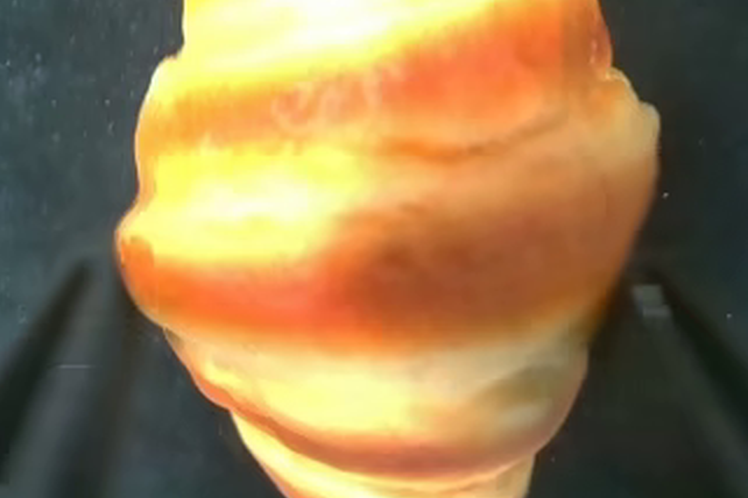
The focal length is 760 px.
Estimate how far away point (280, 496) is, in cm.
16.8
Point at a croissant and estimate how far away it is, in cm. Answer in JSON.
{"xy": [376, 208], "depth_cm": 8.6}
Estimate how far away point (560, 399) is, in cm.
11.1
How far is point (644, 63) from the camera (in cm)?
12.2
